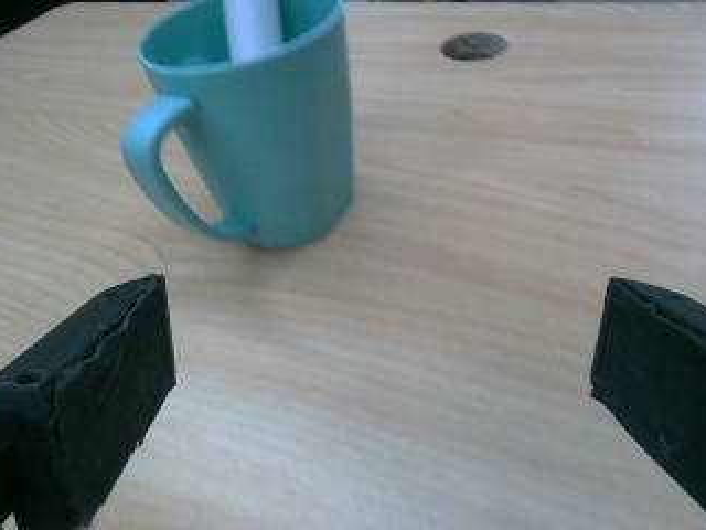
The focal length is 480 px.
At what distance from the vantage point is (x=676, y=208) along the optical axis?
22.8 centimetres

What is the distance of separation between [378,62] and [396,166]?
13.7cm

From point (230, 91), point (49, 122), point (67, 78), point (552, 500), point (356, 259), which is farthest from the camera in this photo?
point (67, 78)

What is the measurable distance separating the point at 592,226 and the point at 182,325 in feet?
0.646

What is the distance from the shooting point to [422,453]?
0.167 m

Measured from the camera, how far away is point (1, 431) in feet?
0.186

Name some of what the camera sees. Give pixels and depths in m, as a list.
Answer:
- mug (263, 131): 0.190 m
- toothbrush (252, 25): 0.213 m

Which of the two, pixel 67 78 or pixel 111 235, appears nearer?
pixel 111 235

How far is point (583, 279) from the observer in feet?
0.683

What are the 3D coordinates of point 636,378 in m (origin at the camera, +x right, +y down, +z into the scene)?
(0.048, 0.019, 0.083)

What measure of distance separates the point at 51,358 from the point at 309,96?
152 millimetres

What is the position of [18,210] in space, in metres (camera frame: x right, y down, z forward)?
(-0.218, -0.035, 0.304)

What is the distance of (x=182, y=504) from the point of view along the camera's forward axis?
0.165 metres

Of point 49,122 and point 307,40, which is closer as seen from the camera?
point 307,40

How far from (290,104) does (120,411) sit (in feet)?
0.470

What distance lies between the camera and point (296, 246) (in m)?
0.245

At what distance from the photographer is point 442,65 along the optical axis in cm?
35.5

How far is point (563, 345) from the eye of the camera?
0.188 meters
